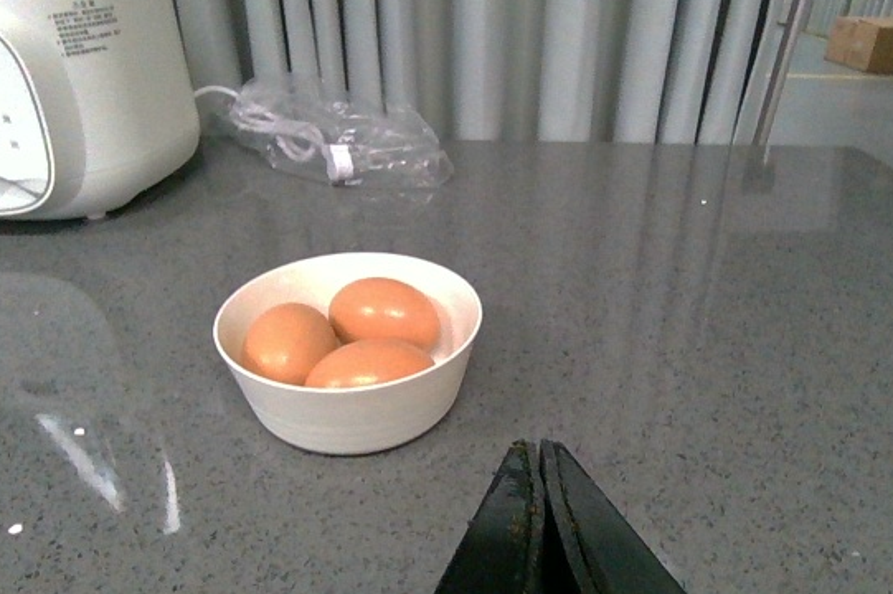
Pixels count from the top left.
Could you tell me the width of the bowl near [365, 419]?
Close to 106mm.

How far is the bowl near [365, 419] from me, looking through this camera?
The depth is 263mm.

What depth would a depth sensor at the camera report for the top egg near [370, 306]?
The camera is 321mm from the top egg near [370, 306].

